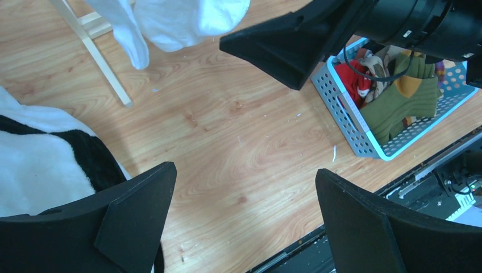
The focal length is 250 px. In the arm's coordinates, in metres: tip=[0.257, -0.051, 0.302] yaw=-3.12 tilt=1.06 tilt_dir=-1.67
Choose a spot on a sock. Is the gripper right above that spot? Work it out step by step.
Sock: pixel (408, 99)
Spot straight below the gripper: (209, 176)
Error right in the image ≈ 0.361 m
Error up in the image ≈ 0.151 m
Image right, in the arm's axes = (cos(yaw), sin(yaw)) = (cos(-3.12), sin(-3.12)) = (-1.000, -0.022)
Image up, in the arm's axes = (-sin(yaw), cos(yaw)) = (0.022, -1.000)
Move = error right × image right + error up × image up = 0.361 × (-1.000, -0.022) + 0.151 × (0.022, -1.000) = (-0.358, -0.159) m
New position = tip + move = (0.257, -0.051) + (-0.358, -0.159) = (-0.101, -0.210) m
Length of the move = √((-0.358)² + (-0.159)²) = 0.392 m
Lined up (within 0.02 m)? 0.392 ≥ 0.02, so no
